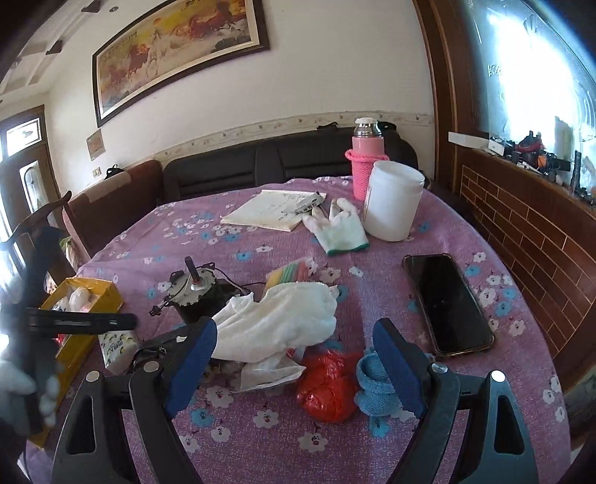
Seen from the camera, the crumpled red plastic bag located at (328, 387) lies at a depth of 144 millimeters.
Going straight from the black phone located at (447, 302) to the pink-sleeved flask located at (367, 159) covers 322 millimeters.
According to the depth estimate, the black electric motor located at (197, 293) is 222 millimeters from the camera.
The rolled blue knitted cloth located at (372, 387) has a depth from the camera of 131 millimeters.
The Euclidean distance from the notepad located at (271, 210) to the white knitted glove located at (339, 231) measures 214 millimeters.
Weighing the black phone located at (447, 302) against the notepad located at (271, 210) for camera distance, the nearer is the black phone.
